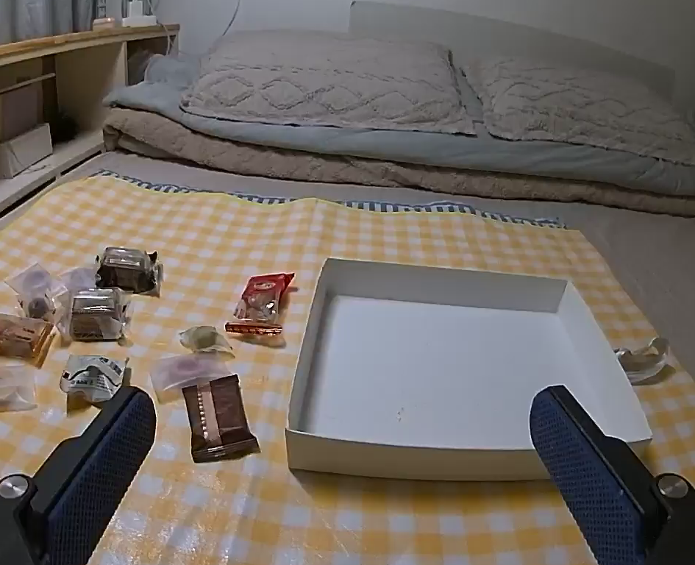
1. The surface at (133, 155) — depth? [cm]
98.9 cm.
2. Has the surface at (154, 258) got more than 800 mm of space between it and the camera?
No
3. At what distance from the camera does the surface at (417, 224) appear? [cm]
Roughly 74.4 cm from the viewpoint.
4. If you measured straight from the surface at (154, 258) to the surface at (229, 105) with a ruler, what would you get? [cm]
Approximately 57.2 cm.
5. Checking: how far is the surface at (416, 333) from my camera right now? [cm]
50.4 cm from the camera.
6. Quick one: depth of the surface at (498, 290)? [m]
Somewhere near 0.548 m.
